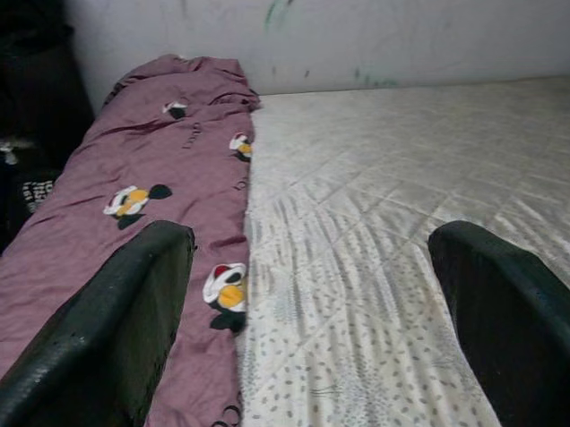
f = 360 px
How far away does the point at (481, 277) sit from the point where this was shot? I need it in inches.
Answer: 3.1 in
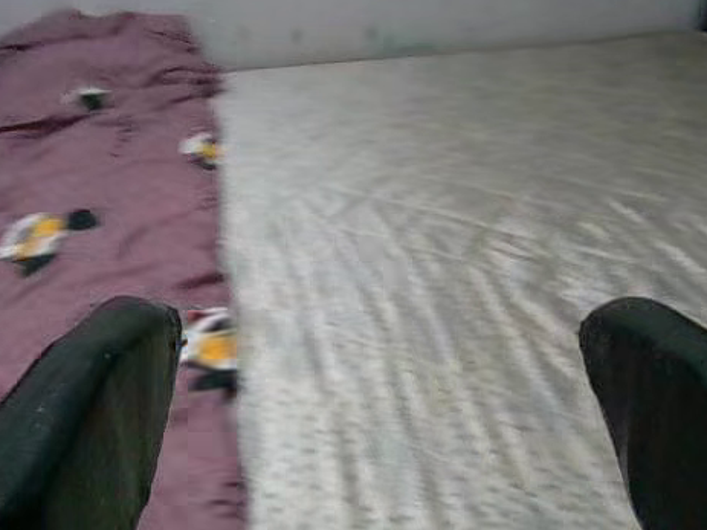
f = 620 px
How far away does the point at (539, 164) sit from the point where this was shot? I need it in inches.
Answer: 38.7 in
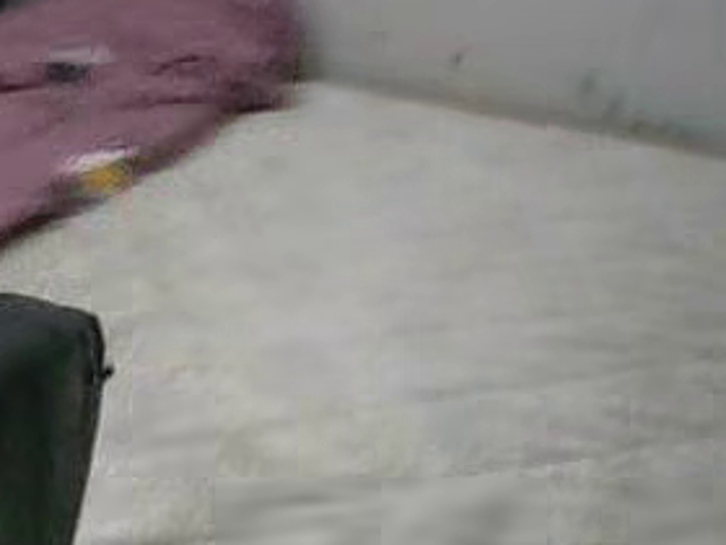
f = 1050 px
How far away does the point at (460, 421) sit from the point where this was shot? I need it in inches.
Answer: 31.2 in
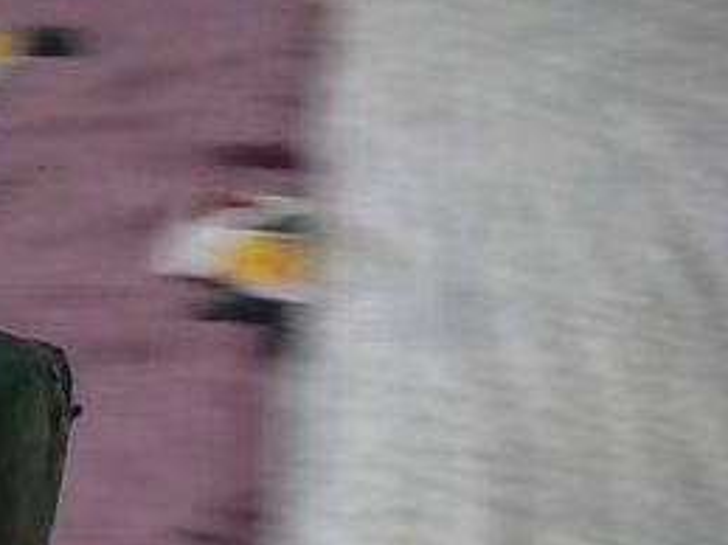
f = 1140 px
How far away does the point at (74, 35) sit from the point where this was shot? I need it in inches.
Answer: 31.2 in
